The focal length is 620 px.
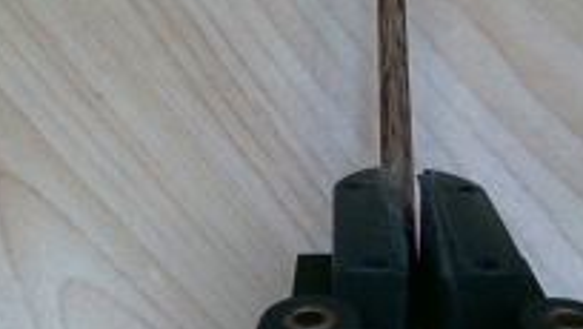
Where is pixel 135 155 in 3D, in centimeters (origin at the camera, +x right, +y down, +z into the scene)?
(-3.5, -0.2, 14.4)

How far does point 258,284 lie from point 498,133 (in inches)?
2.58

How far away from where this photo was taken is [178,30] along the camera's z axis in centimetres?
15.9

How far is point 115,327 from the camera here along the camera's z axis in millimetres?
128

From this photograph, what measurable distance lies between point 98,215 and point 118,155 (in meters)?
0.015

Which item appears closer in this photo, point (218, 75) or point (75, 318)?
point (75, 318)

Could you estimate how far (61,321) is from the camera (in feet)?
0.423

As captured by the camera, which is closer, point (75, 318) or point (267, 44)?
point (75, 318)

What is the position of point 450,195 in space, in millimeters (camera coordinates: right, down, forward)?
(25, 5, 96)

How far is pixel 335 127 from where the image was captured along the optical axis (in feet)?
0.476

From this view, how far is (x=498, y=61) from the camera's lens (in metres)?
0.151

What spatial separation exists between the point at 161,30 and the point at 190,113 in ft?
0.082

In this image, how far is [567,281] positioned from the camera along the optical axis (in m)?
0.127

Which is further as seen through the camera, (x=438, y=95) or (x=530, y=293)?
(x=438, y=95)

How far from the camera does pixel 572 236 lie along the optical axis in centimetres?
13.1

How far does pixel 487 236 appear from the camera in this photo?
84 mm

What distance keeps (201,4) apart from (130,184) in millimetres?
51

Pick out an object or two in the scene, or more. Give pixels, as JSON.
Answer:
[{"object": "stick", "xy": [392, 18]}]
